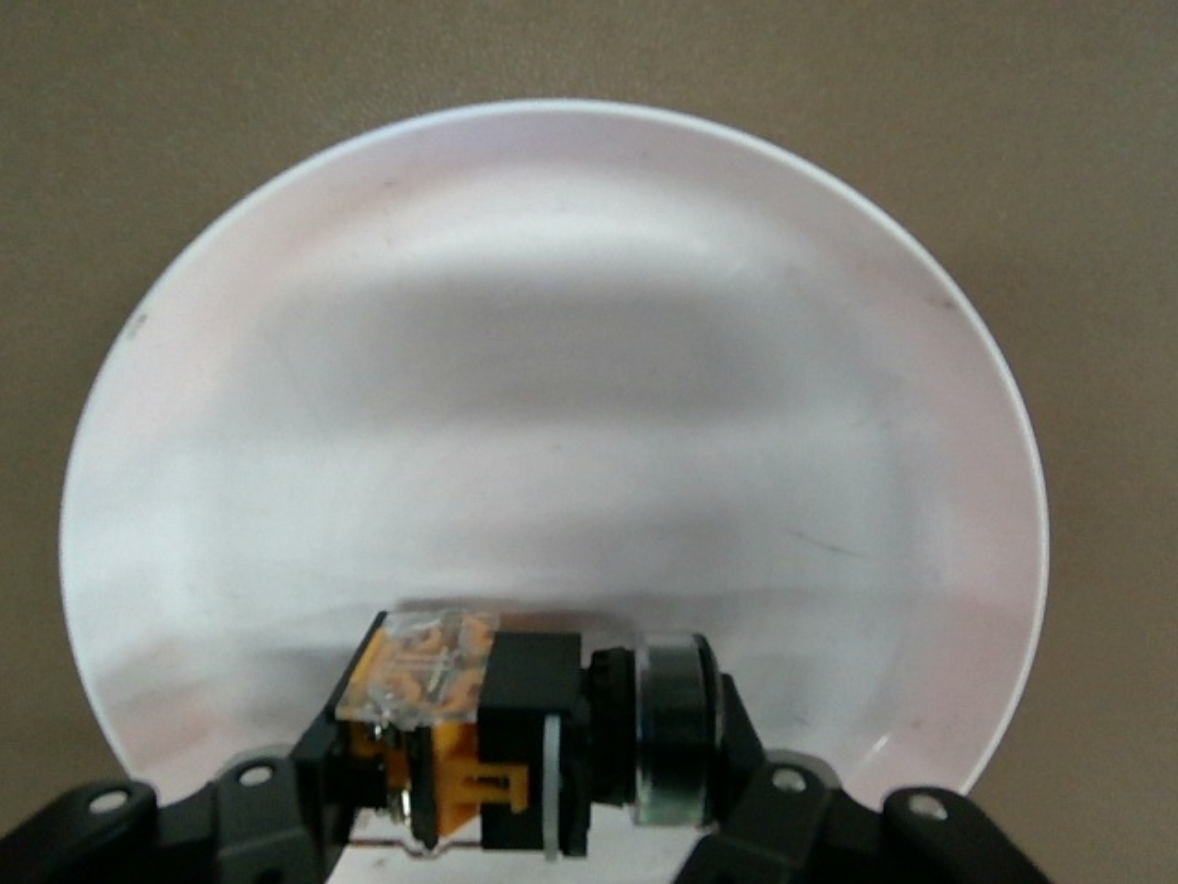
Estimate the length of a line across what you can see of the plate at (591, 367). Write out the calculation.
Actual span: about 16.5 cm
Edges: (74, 448), (1035, 453)
Span in the image = sqrt((1035 - 74)^2 + (453 - 448)^2) = 961 px
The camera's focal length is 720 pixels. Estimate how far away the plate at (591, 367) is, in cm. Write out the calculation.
Depth = focal length * actual span / span in the image = 720 * 16.5 / 961 = 12.4 cm
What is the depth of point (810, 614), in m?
0.150
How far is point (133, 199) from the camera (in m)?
0.127
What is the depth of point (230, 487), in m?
0.137
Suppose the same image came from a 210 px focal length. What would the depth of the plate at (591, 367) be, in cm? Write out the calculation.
Depth = focal length * actual span / span in the image = 210 * 16.5 / 961 = 3.6 cm
